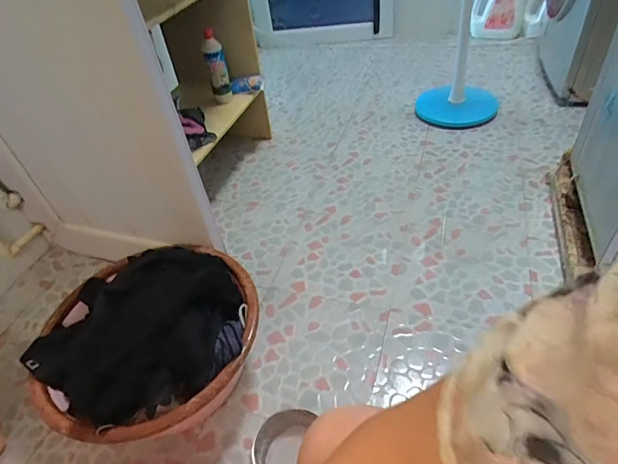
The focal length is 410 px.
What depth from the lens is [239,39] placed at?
3.828 feet

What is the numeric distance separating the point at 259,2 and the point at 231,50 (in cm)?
73.3

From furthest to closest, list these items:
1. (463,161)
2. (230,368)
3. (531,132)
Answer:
(531,132) → (463,161) → (230,368)

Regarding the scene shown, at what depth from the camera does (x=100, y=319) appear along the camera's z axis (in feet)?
2.338

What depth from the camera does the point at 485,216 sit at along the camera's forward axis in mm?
1116

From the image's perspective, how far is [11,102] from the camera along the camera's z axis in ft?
2.736

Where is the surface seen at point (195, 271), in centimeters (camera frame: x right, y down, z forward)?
(-21.8, 7.7, 79.4)

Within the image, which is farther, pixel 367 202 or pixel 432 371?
pixel 367 202

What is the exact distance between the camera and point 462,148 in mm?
1357

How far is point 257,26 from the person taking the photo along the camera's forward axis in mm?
1887

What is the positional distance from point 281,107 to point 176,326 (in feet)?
3.555

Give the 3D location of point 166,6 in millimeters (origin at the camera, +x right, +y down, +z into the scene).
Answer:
(-366, -579, 1056)

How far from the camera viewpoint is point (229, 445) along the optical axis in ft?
2.444

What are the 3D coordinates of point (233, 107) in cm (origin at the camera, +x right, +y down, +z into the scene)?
(-22.7, -37.4, 123.4)

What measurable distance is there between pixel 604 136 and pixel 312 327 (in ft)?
2.850

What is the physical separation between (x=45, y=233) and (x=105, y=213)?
0.246 m

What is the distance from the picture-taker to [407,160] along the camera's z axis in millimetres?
1343

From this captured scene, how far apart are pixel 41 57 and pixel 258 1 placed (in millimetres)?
1265

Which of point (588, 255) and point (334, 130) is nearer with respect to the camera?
point (588, 255)

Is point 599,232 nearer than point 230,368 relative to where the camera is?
No

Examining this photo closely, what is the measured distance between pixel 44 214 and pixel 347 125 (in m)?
0.995

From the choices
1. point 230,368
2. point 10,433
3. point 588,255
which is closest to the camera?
point 230,368

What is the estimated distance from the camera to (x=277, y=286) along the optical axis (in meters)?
1.005
